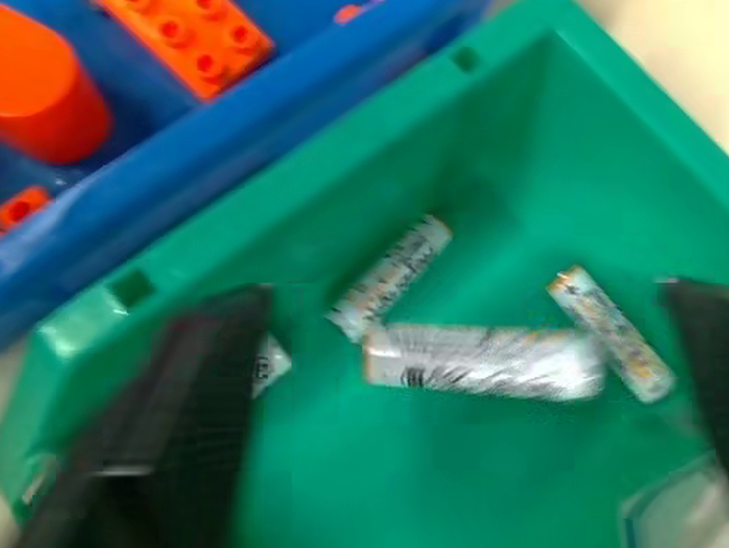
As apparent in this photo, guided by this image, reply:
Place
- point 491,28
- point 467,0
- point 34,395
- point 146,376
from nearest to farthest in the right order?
point 146,376, point 34,395, point 491,28, point 467,0

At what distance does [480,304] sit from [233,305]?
0.130m

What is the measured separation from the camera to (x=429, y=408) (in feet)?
0.618

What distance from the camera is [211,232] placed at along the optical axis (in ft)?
0.381

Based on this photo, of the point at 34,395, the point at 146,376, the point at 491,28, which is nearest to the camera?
the point at 146,376

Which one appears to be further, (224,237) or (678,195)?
(678,195)

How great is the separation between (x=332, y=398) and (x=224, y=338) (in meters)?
0.114

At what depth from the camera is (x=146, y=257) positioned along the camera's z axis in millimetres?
112

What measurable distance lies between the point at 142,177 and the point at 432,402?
0.112 metres

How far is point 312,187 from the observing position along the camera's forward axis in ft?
0.402

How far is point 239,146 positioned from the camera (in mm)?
142

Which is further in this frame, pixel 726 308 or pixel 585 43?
pixel 585 43

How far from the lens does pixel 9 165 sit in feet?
0.599

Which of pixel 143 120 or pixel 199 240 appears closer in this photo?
pixel 199 240

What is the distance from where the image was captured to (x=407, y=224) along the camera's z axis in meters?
0.190

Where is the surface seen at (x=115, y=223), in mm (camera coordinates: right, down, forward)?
(-56, -11, 131)

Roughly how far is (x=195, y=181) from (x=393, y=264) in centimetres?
7.3

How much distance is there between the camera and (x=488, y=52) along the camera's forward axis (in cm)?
13.8

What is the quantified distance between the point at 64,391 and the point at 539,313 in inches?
5.72

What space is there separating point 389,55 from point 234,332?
109mm

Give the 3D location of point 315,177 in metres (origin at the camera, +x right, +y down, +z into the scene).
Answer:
(-0.010, -0.020, 0.123)

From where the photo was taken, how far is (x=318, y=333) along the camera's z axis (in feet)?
0.612

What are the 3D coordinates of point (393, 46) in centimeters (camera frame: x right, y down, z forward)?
(0.8, -6.3, 15.8)
